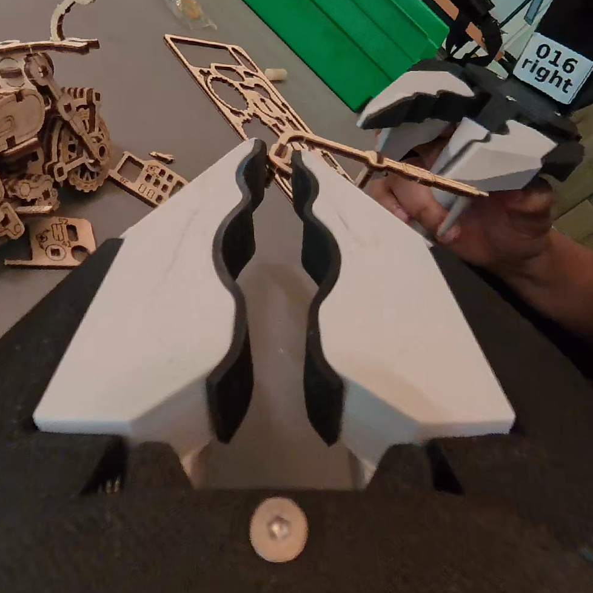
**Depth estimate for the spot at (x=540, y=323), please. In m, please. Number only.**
0.399

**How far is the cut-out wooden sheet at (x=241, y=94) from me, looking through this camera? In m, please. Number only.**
0.333

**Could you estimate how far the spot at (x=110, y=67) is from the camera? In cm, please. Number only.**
25.2

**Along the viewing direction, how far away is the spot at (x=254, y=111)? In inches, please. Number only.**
13.0

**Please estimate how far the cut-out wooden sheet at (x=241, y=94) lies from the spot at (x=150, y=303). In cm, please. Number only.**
29.3

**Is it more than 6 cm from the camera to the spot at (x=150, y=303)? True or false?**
True.

